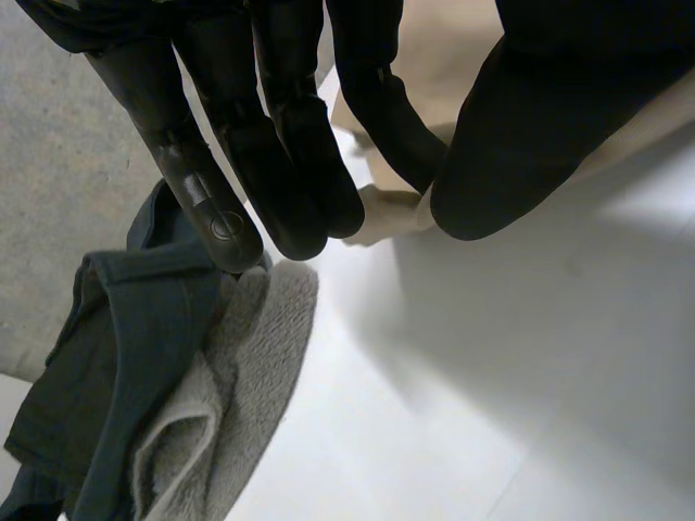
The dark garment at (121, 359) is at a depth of 20 cm.
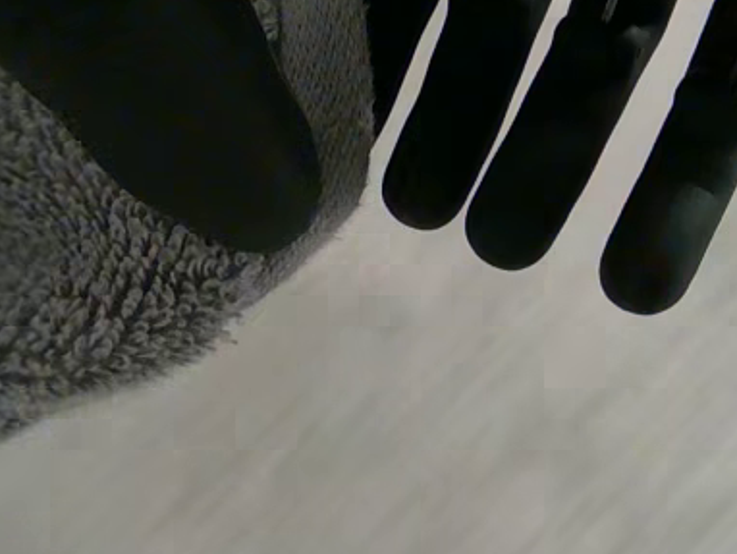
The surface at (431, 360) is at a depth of 57 cm.
